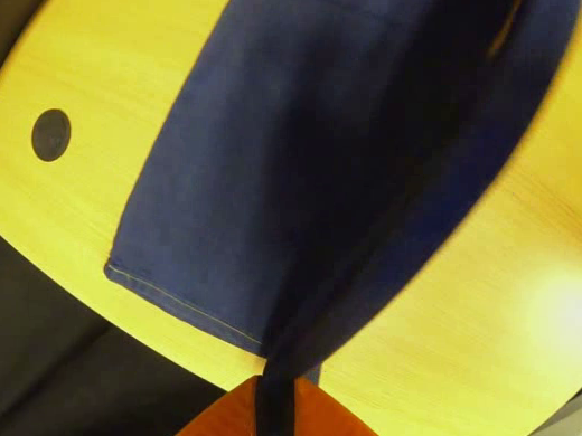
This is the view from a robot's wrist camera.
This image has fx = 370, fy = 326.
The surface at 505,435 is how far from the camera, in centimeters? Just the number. 27.7
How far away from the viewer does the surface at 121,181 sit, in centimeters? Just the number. 29.1
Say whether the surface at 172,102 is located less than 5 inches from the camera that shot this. No.
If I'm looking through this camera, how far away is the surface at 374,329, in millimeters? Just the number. 274
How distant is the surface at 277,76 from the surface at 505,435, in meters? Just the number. 0.467
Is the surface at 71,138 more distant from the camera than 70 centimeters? No.
